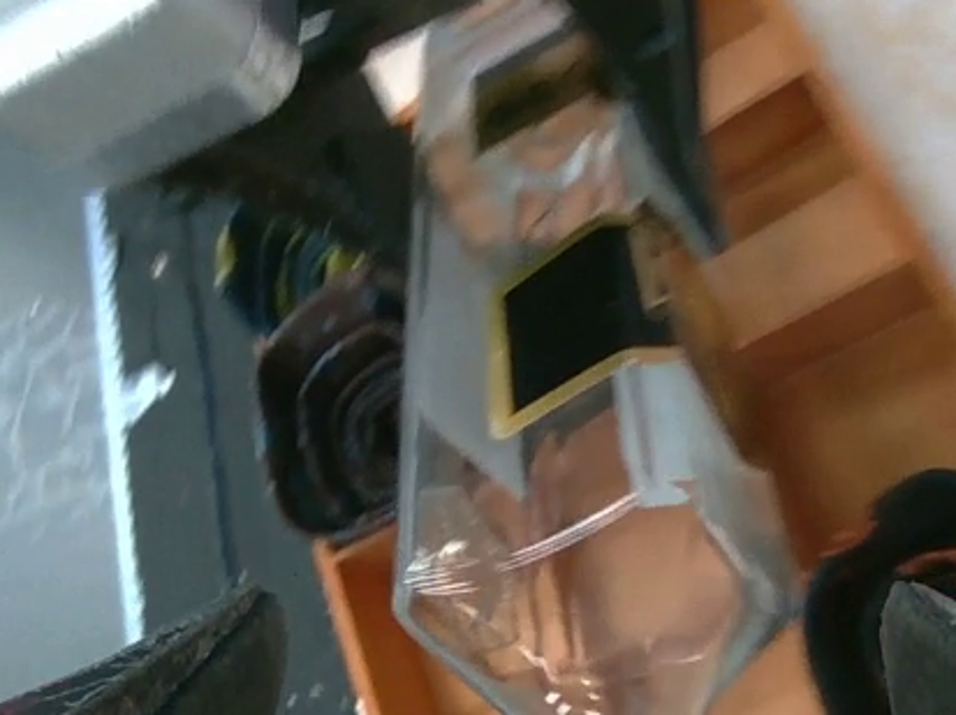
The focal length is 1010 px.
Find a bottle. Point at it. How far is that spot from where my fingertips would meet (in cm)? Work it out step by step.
Where the fingertips would meet: at (582, 610), depth ≈ 14.9 cm
Bottle: at (598, 579), depth ≈ 19.2 cm
Forward = object depth − fingertip depth = 19.2 − 14.9 = 4.3 cm
Right of the fingertips ≈ 0.2 cm
Down from the fingertips ≈ 0.0 cm
Straight-line distance = √(forward² + right² + down²) = √(4.3² + 0.2² + 0.0²) = 4.3 cm
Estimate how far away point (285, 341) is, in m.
0.399
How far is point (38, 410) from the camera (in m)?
0.547
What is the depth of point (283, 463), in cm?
39.9
